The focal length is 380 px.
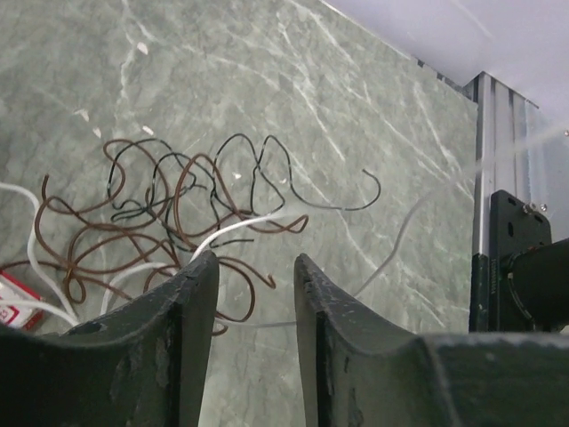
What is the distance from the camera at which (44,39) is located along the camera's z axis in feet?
0.826

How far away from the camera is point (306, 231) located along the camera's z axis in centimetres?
27.4

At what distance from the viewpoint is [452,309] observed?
0.301 metres

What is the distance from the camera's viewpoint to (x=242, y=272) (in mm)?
240

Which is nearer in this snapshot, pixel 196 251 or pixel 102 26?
pixel 196 251

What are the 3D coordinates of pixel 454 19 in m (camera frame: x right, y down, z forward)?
(0.197, -0.225, 0.449)

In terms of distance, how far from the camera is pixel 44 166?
0.216 m

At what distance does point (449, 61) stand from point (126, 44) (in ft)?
1.288

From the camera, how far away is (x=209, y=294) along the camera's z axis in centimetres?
13.8

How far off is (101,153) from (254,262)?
0.118 m

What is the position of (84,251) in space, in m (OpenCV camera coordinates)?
(-0.110, 0.021, 0.206)

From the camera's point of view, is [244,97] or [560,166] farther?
[560,166]

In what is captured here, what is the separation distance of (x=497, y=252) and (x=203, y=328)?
29.9 cm

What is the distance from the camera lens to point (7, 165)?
20.8cm

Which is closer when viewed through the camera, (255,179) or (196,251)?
(196,251)

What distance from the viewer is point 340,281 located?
26.8 centimetres

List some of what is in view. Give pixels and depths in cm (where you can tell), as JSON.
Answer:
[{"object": "white strand", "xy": [233, 227]}, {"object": "small red-and-white card", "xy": [2, 290], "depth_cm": 16.9}]

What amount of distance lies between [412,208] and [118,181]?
234mm
